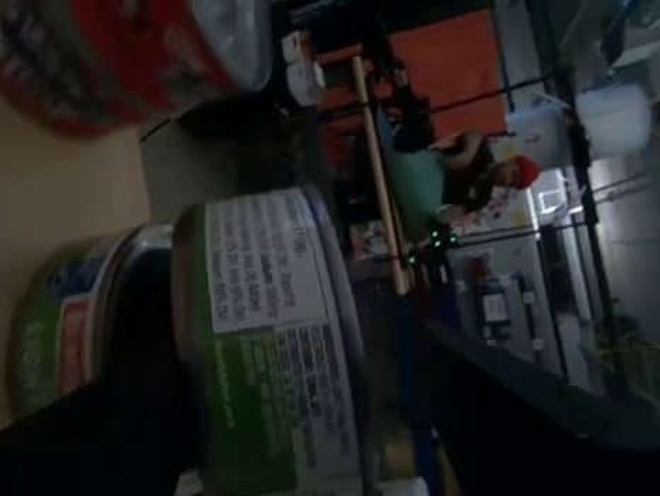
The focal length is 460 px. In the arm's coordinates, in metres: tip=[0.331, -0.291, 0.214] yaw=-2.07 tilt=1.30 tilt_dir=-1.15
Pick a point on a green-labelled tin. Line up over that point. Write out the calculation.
Green-labelled tin: at (268, 346)
Spot straight below the gripper: (59, 372)
Offset right in the picture: about -0.026 m, after correcting for the viewing angle (in raw pixels, the point is right of the landing spot)
Offset up in the picture: about -0.011 m, after correcting for the viewing angle (in raw pixels, the point is above the landing spot)
Picture right, in the arm's axes = (cos(yaw), sin(yaw)) = (cos(-2.07), sin(-2.07)) = (-0.479, -0.878)
Picture up, in the arm's axes = (-sin(yaw), cos(yaw)) = (0.878, -0.479)
Move = offset right * picture right + offset up * picture up = -0.026 * (-0.479, -0.878) + (-0.011) * (0.878, -0.479) = (0.003, 0.028) m
Goal = tip + move = (0.331, -0.291) + (0.003, 0.028) = (0.334, -0.263) m
Distance to move = sqrt(0.003^2 + 0.028^2) = 0.028 m
Already lined up (within 0.02 m)? 0.028 >= 0.02, so no
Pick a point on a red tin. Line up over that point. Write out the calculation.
Red tin: at (112, 57)
Spot straight below the gripper: (59, 372)
Offset right in the picture: about -0.042 m, after correcting for the viewing angle (in raw pixels, the point is right of the landing spot)
Offset up in the picture: about 0.071 m
Picture right, in the arm's axes = (cos(yaw), sin(yaw)) = (cos(-2.07), sin(-2.07)) = (-0.479, -0.878)
Picture up, in the arm's axes = (-sin(yaw), cos(yaw)) = (0.878, -0.479)
Move = offset right * picture right + offset up * picture up = -0.042 * (-0.479, -0.878) + 0.071 * (0.878, -0.479) = (0.082, 0.003) m
Goal = tip + move = (0.331, -0.291) + (0.082, 0.003) = (0.413, -0.288) m
Distance to move = sqrt(0.082^2 + 0.003^2) = 0.082 m
Already lined up (within 0.02 m)? 0.082 >= 0.02, so no
